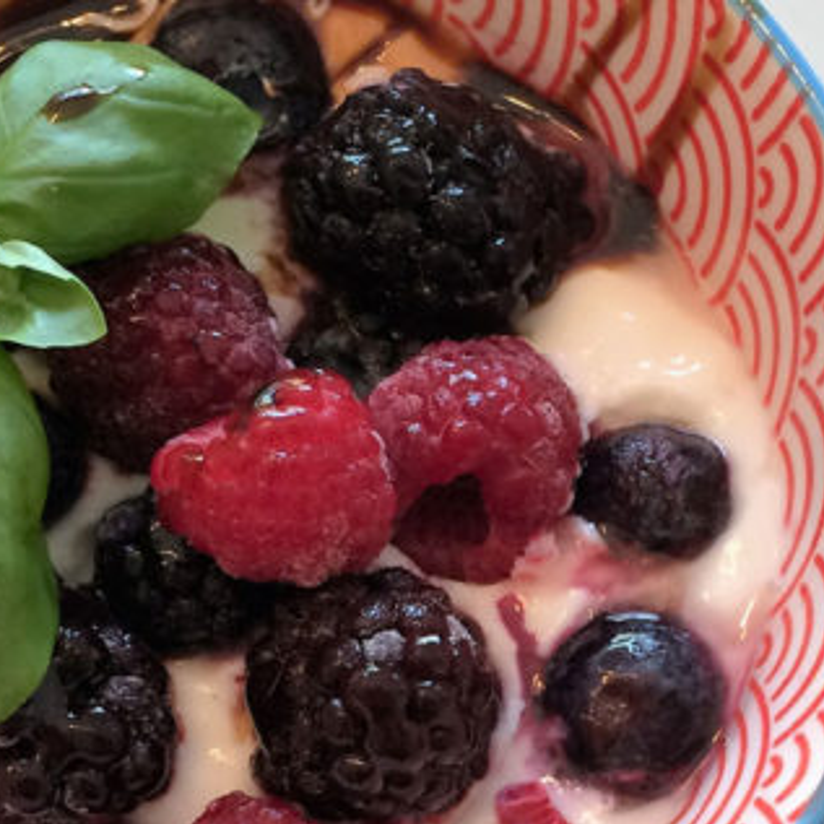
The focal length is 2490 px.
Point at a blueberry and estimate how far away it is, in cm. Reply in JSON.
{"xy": [635, 700], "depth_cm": 20.8}
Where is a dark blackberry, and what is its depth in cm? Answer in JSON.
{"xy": [435, 206], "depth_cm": 20.9}
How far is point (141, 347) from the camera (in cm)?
20.4
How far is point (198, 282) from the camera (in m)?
0.206
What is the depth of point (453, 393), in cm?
20.5
